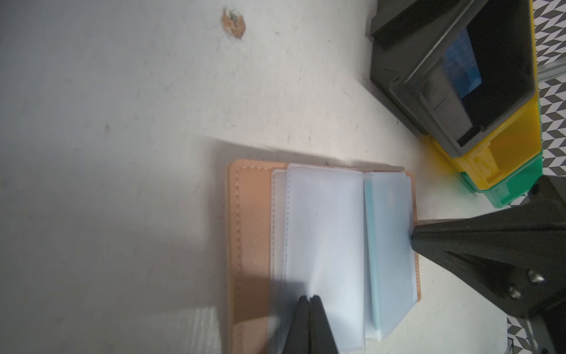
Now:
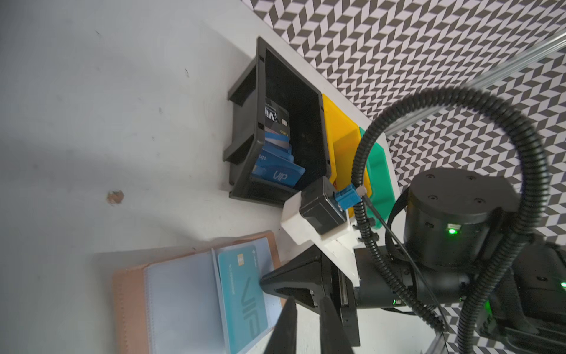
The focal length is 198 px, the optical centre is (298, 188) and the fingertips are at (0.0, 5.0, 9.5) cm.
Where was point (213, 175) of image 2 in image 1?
[352, 54]
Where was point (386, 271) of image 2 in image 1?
out of view
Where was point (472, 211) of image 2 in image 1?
out of view
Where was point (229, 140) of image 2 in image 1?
[374, 8]
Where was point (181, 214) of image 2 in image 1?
[316, 102]
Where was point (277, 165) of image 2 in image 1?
[455, 61]
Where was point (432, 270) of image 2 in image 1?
out of view
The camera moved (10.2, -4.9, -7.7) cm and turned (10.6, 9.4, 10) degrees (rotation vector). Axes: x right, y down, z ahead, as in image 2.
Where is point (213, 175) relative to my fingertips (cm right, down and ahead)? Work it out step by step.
Match in image 1: (352, 54)
Lens distortion: small
With the camera's turn undone = (352, 54) rotated by (-10.6, -9.4, -10) degrees = (297, 100)
Disparity in x = 297 − 213 = 84 px
Pixels from centre = 297 − 298 = -1 px
Depth = (focal length × move right − pixels from centre × move ahead) ÷ disparity = (198 × 10.2 − (-1) × (-7.7)) ÷ 84 = (2019.6 − 7.7) ÷ 84 = 2011.9 ÷ 84 = 24.0 cm
Right of the camera = (x − centre x) × depth ÷ focal length = (213 − 298) × 24.0 ÷ 198 = -10.3 cm
Down from the camera = (y − centre y) × depth ÷ focal length = (175 − 188) × 24.0 ÷ 198 = -1.6 cm
From the fingertips = (right, down, depth) − fingertips = (-10.3, -1.6, 24.0) − (0.0, 5.0, 9.5) = (-10.3, -6.6, 14.5) cm
Would closing now pinch that exact spot? no
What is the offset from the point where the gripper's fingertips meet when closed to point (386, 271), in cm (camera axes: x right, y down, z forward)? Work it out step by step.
Match in image 1: out of view, so can't triangulate
Depth by eye ≈ 18.0 cm
Right of the camera ≈ 8.0 cm
Down from the camera ≈ 7.0 cm
From the fingertips = (right, down, depth) − fingertips = (8.0, 7.0, 18.0) − (0.0, 5.0, 9.5) = (8.0, 2.0, 8.5) cm
Would closing now pinch that exact spot? no
